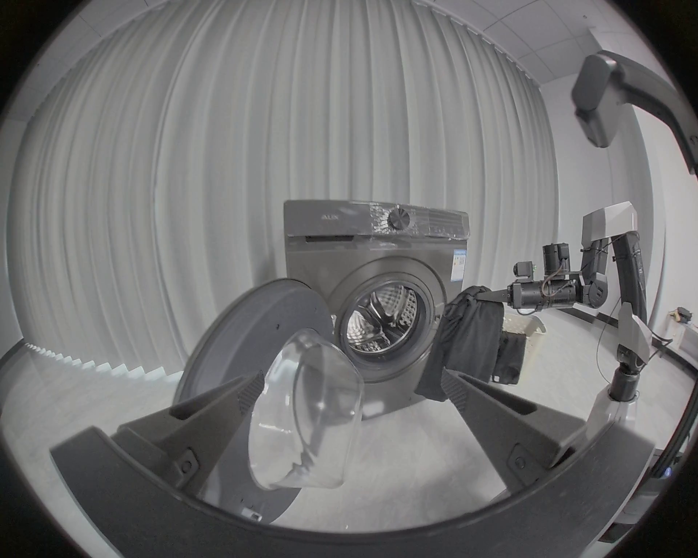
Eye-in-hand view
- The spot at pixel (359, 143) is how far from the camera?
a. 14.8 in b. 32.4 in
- b
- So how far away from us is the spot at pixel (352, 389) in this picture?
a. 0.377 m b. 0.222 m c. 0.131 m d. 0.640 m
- a
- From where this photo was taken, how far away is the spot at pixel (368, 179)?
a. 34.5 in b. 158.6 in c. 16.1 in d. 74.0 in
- a
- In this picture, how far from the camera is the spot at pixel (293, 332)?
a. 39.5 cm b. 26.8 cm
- b
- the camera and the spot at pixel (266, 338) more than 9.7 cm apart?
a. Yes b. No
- a
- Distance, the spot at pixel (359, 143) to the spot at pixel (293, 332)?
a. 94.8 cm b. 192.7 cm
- a
